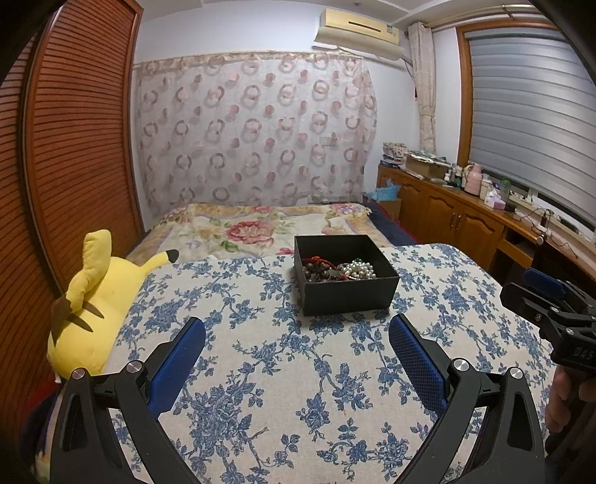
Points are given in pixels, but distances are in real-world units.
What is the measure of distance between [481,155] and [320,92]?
1.551 meters

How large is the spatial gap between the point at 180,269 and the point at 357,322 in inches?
12.32

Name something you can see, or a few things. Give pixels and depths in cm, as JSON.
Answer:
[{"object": "floral worktop", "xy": [298, 390], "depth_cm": 20.4}]

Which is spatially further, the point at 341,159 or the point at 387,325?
the point at 341,159

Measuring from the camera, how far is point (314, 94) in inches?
68.60

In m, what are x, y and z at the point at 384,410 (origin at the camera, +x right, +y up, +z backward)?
(0.087, -0.157, -0.177)

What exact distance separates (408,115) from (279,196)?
1.685 m

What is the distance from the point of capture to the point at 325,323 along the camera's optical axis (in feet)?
0.943

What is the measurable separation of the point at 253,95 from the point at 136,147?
120.1 cm

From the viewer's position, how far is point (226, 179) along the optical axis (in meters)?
1.984

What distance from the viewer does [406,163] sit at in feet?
5.810

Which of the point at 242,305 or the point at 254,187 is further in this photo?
the point at 254,187

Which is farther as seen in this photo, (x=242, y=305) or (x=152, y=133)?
(x=152, y=133)

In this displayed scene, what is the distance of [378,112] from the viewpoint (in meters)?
1.915

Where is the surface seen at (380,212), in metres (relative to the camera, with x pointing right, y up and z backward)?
(0.558, 0.276, -1.451)

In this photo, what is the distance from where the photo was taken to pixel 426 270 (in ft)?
1.298

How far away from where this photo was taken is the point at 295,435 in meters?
0.160

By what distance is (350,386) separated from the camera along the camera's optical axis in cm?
20.7
